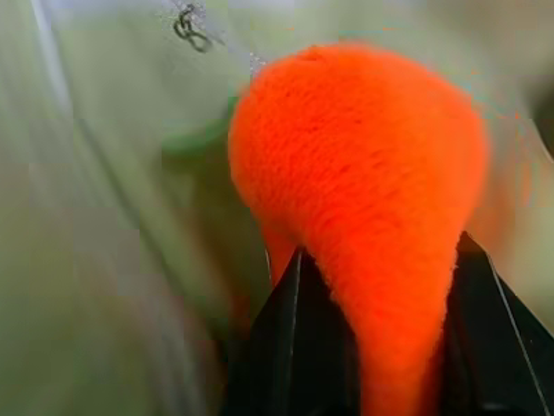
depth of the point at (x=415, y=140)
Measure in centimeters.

7.2

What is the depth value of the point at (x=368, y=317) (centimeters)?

6.5

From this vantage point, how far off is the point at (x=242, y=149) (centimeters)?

8.5

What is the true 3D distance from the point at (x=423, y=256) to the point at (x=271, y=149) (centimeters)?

2.7

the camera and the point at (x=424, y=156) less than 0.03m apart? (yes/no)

No.

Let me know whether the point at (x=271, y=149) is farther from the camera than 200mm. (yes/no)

No.

